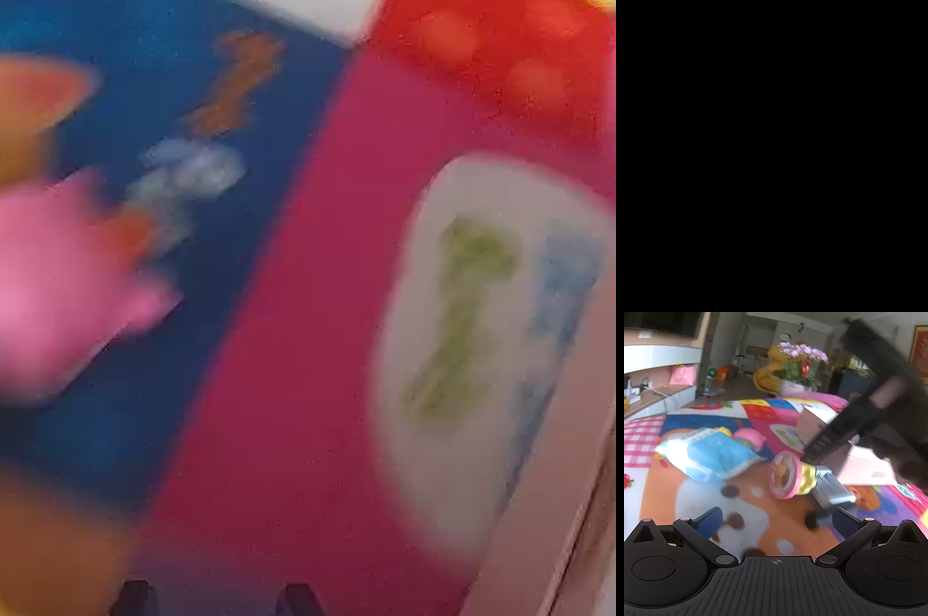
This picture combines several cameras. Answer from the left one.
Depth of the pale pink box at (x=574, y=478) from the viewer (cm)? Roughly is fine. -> approximately 17 centimetres
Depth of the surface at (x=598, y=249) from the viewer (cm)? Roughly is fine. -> approximately 27 centimetres
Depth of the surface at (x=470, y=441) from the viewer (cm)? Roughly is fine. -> approximately 22 centimetres
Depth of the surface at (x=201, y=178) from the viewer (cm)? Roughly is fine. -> approximately 24 centimetres
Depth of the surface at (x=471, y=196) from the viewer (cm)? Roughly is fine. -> approximately 27 centimetres
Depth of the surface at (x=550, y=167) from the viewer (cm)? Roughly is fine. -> approximately 28 centimetres
